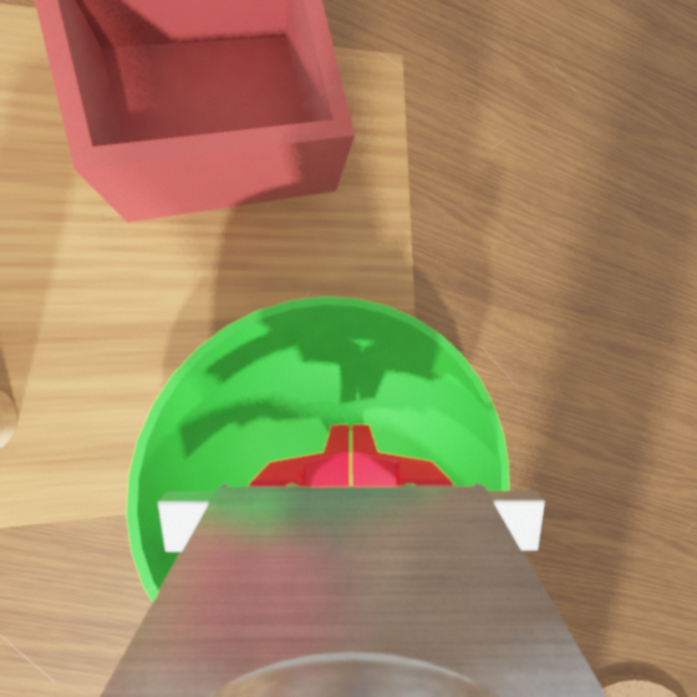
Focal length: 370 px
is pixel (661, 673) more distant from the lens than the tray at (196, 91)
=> Yes.
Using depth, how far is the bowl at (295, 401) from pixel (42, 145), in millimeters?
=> 157 mm.
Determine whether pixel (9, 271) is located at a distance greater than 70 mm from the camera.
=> Yes.
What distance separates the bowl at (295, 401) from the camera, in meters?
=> 0.172 m.
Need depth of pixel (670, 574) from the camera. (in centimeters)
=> 21.1 cm.
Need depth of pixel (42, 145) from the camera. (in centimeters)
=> 16.3 cm.
